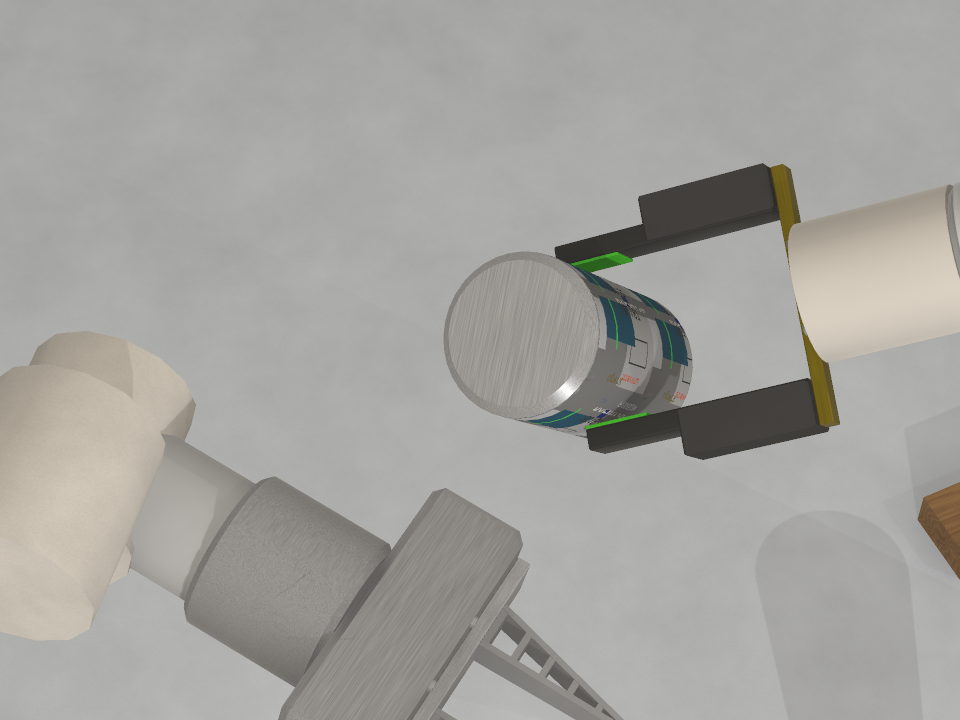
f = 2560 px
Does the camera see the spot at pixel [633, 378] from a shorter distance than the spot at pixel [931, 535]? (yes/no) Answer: yes
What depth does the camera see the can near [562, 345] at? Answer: 99.2 cm
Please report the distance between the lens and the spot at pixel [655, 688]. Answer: 127.7 cm
